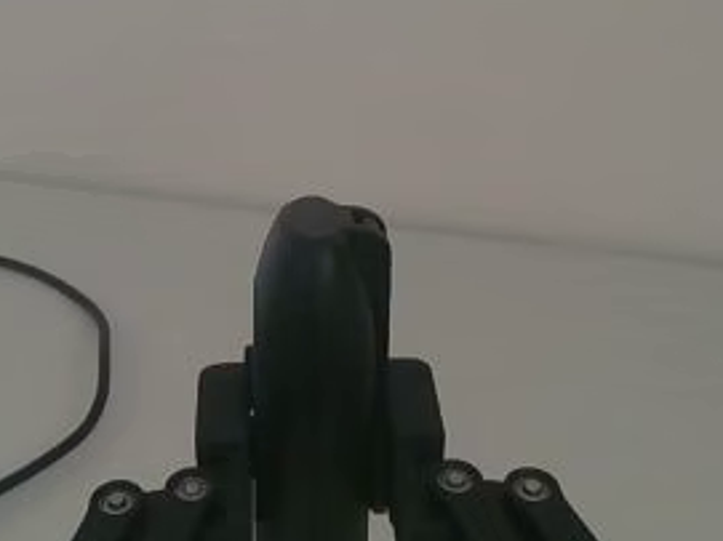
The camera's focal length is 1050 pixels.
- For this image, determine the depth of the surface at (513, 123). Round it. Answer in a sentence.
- The surface at (513, 123) is at a depth of 54 cm.
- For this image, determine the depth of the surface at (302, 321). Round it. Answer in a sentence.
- The surface at (302, 321) is at a depth of 15 cm.
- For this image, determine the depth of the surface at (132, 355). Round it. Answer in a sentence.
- The surface at (132, 355) is at a depth of 42 cm.
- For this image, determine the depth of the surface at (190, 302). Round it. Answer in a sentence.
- The surface at (190, 302) is at a depth of 46 cm.
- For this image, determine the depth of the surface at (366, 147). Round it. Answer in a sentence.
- The surface at (366, 147) is at a depth of 56 cm.
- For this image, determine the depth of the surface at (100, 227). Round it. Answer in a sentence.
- The surface at (100, 227) is at a depth of 52 cm.
